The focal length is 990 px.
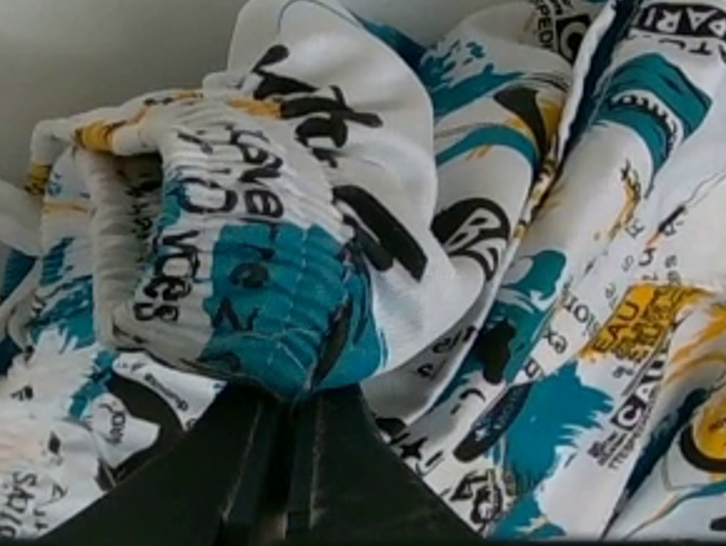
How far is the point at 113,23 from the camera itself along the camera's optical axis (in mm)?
236

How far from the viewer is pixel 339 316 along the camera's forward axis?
124 mm

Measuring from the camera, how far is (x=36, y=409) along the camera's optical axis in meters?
0.263

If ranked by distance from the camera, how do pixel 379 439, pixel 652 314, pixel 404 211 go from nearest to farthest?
pixel 379 439 < pixel 404 211 < pixel 652 314

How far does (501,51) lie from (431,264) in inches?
5.44

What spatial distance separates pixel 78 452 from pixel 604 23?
7.30 inches

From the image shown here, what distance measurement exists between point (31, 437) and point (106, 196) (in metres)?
0.145

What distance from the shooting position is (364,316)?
13.0 cm

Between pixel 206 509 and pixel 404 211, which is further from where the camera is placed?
pixel 404 211

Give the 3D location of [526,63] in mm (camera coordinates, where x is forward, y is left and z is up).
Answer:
(260, -43, 55)

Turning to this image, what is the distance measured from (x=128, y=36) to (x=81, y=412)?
10.1 cm

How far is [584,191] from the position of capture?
9.90 inches

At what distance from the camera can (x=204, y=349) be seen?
121 mm

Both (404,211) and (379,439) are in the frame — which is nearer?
(379,439)

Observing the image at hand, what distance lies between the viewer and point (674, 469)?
431 mm

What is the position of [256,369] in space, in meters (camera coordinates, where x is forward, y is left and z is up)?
(0.121, 0.013, -0.012)

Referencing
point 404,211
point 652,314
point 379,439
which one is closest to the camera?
point 379,439

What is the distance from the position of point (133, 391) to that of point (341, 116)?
14.3 cm

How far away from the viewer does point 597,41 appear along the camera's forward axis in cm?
26.5

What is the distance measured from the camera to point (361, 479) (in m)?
0.095

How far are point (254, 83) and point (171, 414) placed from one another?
5.66 inches

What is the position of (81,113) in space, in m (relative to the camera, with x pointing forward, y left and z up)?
(0.240, 0.069, 0.039)
